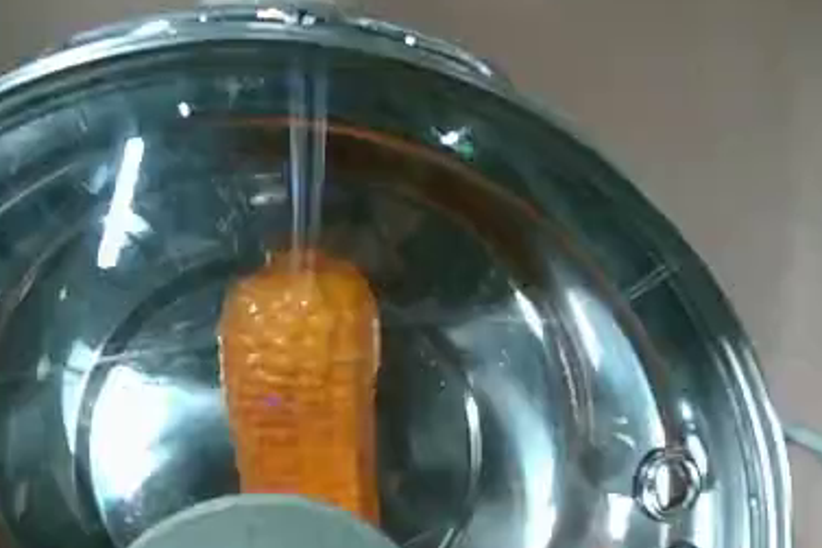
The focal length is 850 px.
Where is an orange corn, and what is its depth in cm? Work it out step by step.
Position in the image: (297, 326)
Endpoints: (223, 386), (373, 386)
Size in the image = 373 - 223 = 150 px
True size ~ 4.1 cm
Depth = focal length * true size / size in the image = 850 * 4.1 / 150 = 23.2 cm
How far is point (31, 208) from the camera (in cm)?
19.9
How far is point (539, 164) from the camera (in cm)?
18.7
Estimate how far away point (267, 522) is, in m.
0.151
